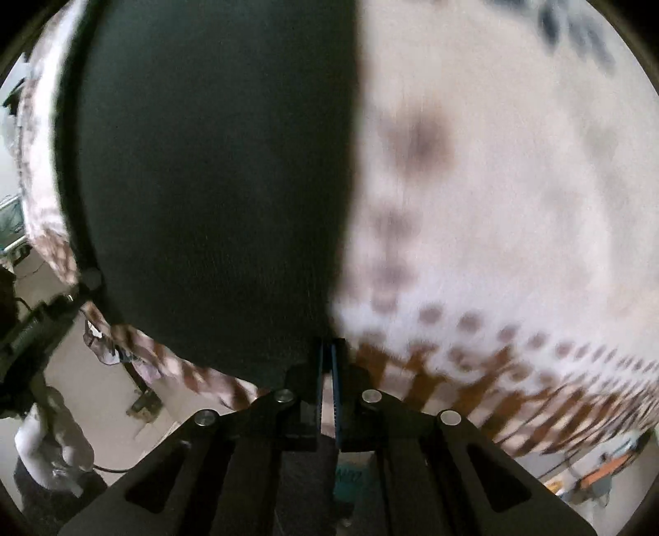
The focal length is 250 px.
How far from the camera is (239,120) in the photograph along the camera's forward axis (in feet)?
0.232

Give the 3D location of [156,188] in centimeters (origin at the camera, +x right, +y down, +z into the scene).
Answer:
(-8.2, -4.2, 9.5)

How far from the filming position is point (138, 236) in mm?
114

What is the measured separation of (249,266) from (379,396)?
2.72 inches

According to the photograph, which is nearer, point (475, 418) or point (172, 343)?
point (475, 418)

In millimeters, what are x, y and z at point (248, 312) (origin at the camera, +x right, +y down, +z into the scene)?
(-37, 16, 112)

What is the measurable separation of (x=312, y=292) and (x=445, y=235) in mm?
52

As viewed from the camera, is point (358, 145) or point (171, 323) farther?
point (171, 323)

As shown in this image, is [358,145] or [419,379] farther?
[419,379]

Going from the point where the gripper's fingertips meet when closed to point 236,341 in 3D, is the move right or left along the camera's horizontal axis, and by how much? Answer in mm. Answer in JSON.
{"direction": "left", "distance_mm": 50}

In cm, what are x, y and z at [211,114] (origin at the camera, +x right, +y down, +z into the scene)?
(-4.3, -6.0, 7.2)

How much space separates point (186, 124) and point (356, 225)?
0.079 metres

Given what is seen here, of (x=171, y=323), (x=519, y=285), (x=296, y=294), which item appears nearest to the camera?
(x=519, y=285)

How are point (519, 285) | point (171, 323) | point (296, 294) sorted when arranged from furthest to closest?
1. point (171, 323)
2. point (296, 294)
3. point (519, 285)

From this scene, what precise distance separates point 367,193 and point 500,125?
4.6 cm

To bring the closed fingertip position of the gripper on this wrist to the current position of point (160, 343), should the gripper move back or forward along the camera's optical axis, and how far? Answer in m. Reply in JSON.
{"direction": "forward", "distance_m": 0.032}

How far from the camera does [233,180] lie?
8.3 centimetres

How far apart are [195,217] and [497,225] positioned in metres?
0.113

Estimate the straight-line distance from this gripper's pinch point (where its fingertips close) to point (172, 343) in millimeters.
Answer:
115

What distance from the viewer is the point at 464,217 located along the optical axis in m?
0.064

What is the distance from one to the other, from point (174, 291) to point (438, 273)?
132mm

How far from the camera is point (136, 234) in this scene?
114mm

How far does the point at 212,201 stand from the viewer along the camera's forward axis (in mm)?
89

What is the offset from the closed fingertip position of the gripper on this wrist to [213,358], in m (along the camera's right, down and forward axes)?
(-0.073, 0.014, 0.012)

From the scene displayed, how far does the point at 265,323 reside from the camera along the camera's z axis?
0.366 feet

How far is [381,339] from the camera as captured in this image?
95 mm

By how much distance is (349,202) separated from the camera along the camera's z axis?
0.246 ft
